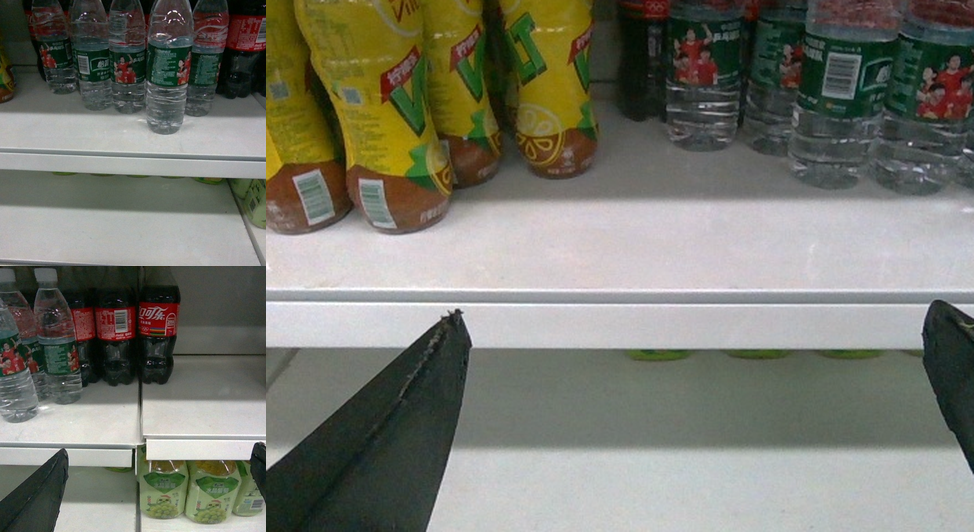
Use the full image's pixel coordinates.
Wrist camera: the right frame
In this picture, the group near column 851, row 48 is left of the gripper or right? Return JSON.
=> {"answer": "right"}
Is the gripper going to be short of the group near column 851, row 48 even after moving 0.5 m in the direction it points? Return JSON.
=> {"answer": false}
